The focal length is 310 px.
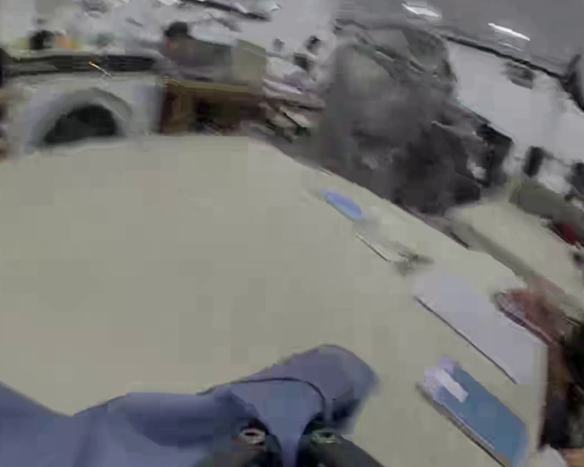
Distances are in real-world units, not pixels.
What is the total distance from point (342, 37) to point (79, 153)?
83.8 centimetres

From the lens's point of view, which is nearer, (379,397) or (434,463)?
(434,463)

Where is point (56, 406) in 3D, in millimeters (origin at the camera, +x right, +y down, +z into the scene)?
(-162, 112, 150)

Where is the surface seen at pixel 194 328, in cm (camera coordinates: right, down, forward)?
(-8.5, 8.1, 25.4)

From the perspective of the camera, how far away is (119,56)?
0.961 m

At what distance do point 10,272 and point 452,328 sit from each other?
1.709 ft

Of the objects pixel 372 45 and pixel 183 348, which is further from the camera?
pixel 372 45

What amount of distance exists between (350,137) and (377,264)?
796 millimetres

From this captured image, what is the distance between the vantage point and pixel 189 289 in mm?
295

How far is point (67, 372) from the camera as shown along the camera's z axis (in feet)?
0.575

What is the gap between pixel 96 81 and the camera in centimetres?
93.3

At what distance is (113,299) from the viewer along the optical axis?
0.253 metres

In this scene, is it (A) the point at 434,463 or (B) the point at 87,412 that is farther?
(A) the point at 434,463

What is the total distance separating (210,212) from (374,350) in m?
0.298

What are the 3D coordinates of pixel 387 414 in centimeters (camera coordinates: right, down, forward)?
(8.1, 14.8, 22.3)

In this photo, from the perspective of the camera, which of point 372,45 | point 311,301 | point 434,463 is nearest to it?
point 434,463

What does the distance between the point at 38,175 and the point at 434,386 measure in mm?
663

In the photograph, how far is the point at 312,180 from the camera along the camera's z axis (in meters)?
0.744

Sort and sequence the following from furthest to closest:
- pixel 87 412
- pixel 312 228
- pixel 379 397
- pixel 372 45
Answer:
pixel 372 45, pixel 312 228, pixel 379 397, pixel 87 412

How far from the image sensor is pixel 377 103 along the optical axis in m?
1.071

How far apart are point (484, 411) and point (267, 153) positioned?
78.4 centimetres

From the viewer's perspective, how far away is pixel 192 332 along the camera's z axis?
24.8 cm

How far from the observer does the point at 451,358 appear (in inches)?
12.00
